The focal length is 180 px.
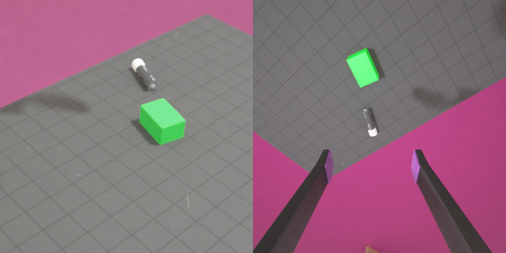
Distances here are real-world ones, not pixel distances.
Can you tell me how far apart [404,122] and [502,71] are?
21.3cm

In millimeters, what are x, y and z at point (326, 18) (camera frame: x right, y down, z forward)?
(-89, -181, 302)

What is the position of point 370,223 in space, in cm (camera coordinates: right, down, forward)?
(-11.5, 125.1, 234.7)

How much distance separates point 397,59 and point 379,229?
8.409 feet

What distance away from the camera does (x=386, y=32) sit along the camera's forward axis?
314 mm

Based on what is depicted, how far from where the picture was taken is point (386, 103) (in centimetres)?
38.7

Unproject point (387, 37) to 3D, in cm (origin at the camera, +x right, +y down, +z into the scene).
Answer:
(1.4, -15.7, 31.7)

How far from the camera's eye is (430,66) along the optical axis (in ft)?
1.132

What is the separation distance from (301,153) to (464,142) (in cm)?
148.6

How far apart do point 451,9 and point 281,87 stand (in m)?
0.345

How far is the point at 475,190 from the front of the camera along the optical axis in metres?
1.959

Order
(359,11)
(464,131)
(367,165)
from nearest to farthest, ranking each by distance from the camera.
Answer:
(359,11) → (464,131) → (367,165)

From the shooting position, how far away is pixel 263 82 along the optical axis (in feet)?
1.193

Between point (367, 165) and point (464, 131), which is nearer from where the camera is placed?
point (464, 131)

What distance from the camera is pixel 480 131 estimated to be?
154.3cm

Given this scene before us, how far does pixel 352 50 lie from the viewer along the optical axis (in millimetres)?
329

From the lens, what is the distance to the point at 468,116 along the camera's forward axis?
57.66 inches

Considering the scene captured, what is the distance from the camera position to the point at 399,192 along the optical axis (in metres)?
1.995

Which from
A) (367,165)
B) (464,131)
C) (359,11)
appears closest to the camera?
(359,11)

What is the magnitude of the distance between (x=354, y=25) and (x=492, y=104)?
55.92 inches

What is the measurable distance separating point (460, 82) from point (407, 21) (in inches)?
6.15
